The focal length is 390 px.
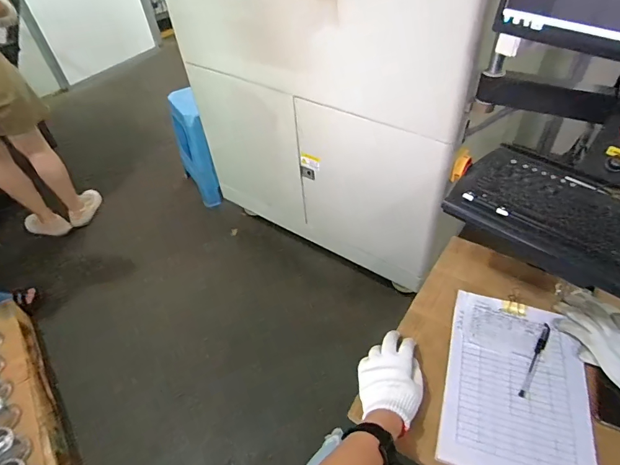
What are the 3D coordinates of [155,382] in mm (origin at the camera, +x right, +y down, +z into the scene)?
(-583, 574, 1521)

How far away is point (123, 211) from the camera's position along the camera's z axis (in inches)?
100.83

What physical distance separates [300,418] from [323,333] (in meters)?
0.331

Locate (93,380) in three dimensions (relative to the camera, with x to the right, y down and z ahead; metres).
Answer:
(-0.771, 0.534, 1.449)

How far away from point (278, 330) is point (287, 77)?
38.44 inches

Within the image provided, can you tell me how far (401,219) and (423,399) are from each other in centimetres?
69.8

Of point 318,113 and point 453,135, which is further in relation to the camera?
point 318,113

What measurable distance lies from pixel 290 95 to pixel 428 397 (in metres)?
0.878

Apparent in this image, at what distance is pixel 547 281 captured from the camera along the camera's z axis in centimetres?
71.5

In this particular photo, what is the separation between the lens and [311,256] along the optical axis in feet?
5.143

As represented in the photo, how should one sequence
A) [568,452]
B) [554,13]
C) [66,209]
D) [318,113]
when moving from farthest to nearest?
[66,209], [318,113], [554,13], [568,452]

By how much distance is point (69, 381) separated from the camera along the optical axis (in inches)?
55.67

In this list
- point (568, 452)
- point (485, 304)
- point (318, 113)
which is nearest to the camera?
point (568, 452)

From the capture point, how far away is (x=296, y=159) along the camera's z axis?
4.189 feet

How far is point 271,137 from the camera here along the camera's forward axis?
1289 millimetres

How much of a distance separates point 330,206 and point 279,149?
10.17 inches

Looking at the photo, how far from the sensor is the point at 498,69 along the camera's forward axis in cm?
78.0

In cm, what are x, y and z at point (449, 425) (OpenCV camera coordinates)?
(20.9, 28.7, 56.0)

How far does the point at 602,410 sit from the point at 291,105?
1.005 metres

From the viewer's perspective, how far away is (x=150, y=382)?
1517mm

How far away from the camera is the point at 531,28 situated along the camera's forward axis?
0.617 metres

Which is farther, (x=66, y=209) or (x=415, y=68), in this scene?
(x=66, y=209)

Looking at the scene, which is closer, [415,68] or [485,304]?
[485,304]
